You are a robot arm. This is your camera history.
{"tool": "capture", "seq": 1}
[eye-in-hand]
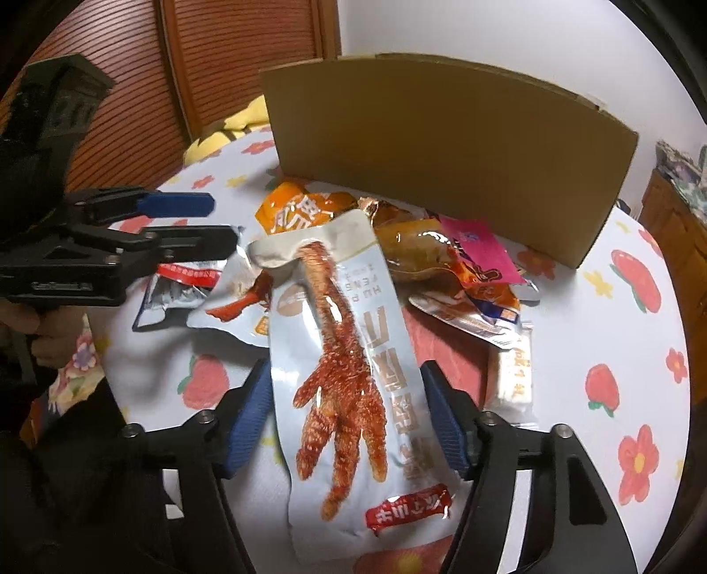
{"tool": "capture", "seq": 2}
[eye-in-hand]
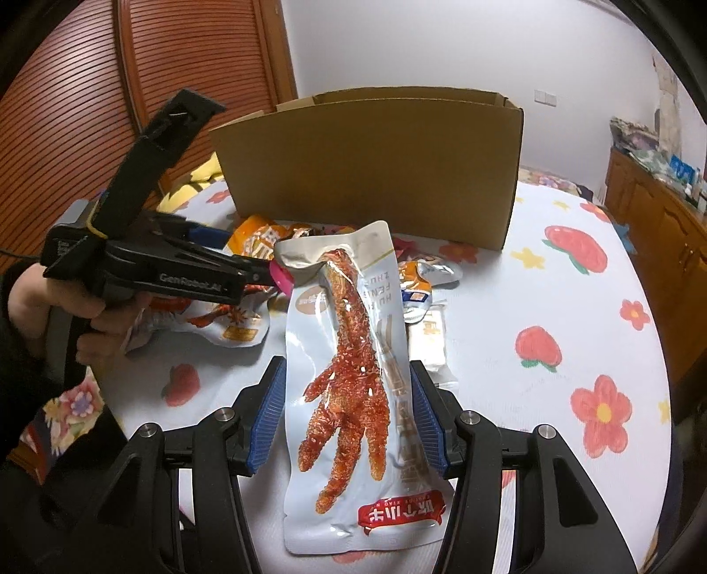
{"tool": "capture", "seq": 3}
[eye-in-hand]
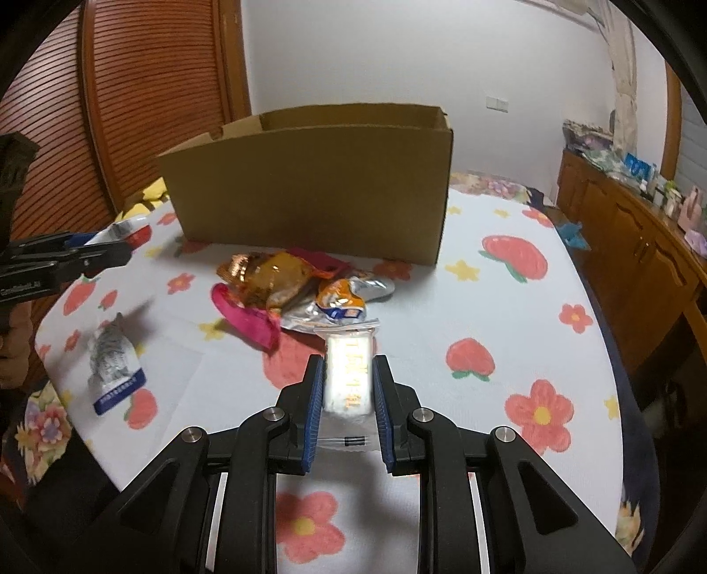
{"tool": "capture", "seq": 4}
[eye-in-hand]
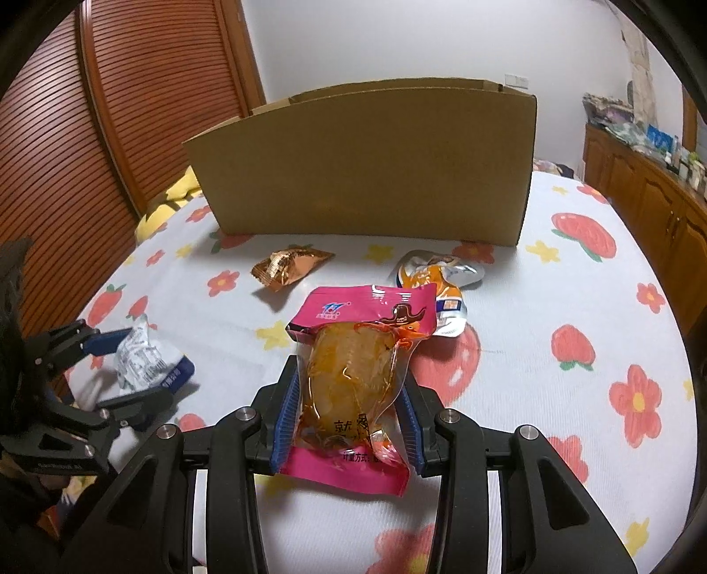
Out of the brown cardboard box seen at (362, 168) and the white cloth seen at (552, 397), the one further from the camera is the brown cardboard box.
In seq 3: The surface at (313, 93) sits 168.1 centimetres from the camera.
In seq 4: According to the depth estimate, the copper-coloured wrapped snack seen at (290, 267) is 19.0 centimetres from the camera.
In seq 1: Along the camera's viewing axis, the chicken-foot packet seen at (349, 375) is 10.7 centimetres out.
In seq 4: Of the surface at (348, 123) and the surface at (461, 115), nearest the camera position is the surface at (461, 115).
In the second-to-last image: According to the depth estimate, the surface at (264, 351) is 18.2 centimetres from the camera.
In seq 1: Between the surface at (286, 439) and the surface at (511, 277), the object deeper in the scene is the surface at (511, 277).
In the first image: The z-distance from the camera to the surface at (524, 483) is 8.3 centimetres.
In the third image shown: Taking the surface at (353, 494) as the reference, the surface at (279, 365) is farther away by 6.2 centimetres.
